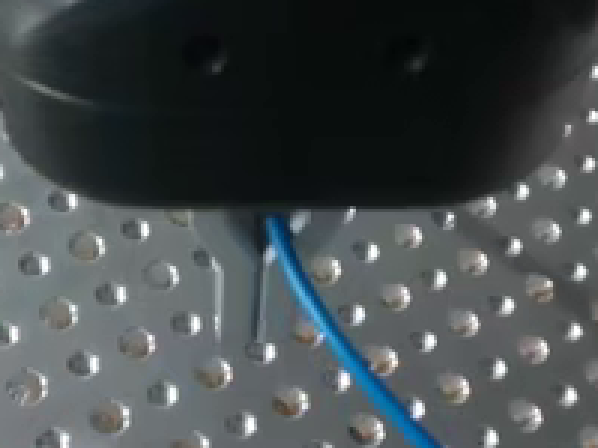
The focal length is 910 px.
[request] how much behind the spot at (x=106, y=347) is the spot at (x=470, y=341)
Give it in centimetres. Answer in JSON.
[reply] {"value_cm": 3.5}
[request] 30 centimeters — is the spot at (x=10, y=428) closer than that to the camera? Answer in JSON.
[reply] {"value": true}
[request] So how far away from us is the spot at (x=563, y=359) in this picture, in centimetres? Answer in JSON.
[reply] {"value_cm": 25.4}
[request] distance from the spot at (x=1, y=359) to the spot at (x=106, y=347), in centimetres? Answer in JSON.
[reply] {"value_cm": 2.5}
